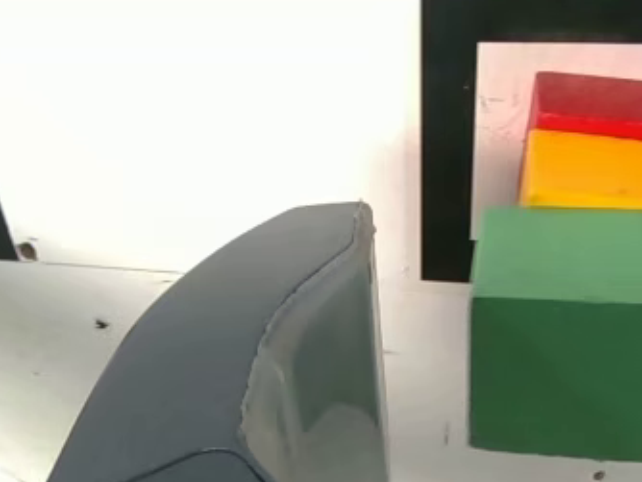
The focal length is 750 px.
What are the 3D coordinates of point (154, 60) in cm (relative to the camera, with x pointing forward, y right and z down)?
(26.5, -5.7, -6.2)

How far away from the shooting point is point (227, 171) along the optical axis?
0.28 meters

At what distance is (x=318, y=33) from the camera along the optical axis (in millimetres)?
247

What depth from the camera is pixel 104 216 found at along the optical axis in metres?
0.30

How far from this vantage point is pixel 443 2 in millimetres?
233

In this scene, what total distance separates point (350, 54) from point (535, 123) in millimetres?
69

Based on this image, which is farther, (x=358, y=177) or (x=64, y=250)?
(x=64, y=250)

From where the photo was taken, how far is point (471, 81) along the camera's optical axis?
0.24 metres

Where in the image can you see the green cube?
[577,329]

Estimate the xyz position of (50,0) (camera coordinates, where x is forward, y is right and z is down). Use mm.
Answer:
(263, -91, -81)

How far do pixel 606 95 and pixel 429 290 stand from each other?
0.326 feet

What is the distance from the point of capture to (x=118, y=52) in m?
0.27

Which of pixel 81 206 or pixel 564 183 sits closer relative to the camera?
pixel 564 183

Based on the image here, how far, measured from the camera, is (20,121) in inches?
11.38

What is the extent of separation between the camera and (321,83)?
254mm

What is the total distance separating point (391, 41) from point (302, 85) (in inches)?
1.33

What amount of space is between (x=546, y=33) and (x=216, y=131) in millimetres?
117

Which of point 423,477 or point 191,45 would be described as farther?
point 423,477
